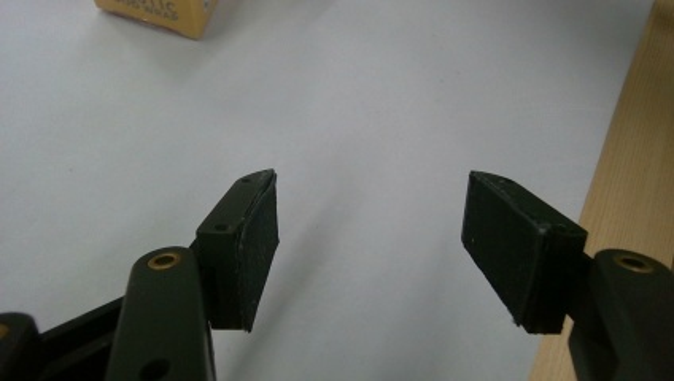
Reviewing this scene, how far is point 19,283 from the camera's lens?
0.427 feet

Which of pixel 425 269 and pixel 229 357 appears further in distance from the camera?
pixel 425 269

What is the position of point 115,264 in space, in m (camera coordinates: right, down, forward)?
(-0.089, 0.030, 0.138)

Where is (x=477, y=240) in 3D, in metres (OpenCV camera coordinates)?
(0.040, 0.014, 0.098)

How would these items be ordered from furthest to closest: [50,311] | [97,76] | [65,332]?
1. [97,76]
2. [50,311]
3. [65,332]

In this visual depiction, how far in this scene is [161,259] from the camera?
6.9 centimetres

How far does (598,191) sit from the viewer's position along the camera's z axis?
0.213 m

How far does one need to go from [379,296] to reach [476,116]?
11.5 cm

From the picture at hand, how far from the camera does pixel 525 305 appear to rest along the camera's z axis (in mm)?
76

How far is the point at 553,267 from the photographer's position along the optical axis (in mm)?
72

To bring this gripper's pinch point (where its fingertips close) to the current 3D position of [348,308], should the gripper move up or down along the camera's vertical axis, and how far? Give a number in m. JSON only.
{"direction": "down", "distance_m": 0.048}

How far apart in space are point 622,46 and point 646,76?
0.042 m

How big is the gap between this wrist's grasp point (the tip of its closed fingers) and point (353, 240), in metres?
0.051

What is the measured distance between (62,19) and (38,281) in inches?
5.10

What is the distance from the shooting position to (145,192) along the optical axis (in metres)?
0.150

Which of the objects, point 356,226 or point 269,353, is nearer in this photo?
point 269,353

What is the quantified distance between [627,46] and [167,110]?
296mm

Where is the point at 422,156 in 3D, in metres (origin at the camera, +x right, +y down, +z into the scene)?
(0.044, -0.018, 0.180)

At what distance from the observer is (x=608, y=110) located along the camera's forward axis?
0.696 feet

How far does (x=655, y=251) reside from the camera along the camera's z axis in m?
0.207

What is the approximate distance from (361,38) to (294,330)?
0.161 meters

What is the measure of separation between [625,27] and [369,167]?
0.744 feet

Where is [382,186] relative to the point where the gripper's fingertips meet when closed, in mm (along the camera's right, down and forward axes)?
(12, -4, 58)

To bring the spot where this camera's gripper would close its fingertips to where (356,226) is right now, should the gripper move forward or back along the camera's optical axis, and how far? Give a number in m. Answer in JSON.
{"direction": "forward", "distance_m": 0.049}

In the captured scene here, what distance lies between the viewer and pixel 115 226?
143mm

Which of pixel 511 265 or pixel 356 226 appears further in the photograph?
pixel 356 226

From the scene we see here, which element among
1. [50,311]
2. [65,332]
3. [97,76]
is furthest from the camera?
[97,76]
